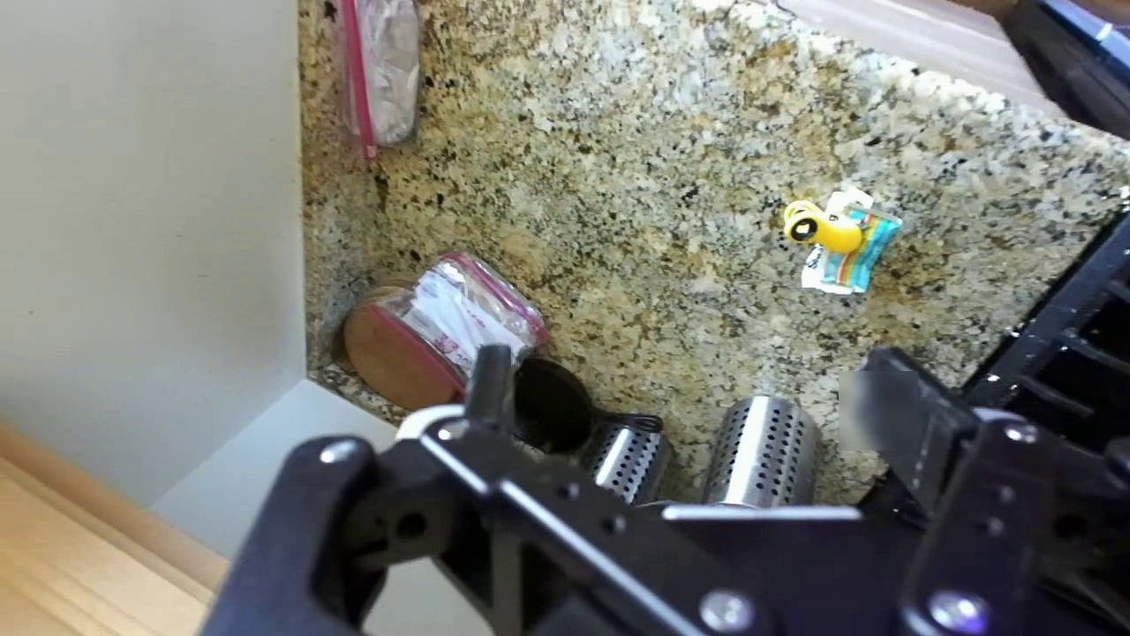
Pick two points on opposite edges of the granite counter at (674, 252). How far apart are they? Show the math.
Real size ≈ 82.9 cm
Endpoints: (305, 252), (1079, 252)
Size in the image = 1079 − 305 = 774 px
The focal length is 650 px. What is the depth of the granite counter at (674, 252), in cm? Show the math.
Depth = focal length × real size ÷ size in the image = 650 × 82.9 ÷ 774 = 69.6 cm
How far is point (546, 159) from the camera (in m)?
0.73
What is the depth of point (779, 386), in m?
0.77
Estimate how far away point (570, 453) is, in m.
0.94
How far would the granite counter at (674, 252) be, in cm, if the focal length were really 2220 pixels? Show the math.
Depth = focal length × real size ÷ size in the image = 2220 × 82.9 ÷ 774 = 237.8 cm
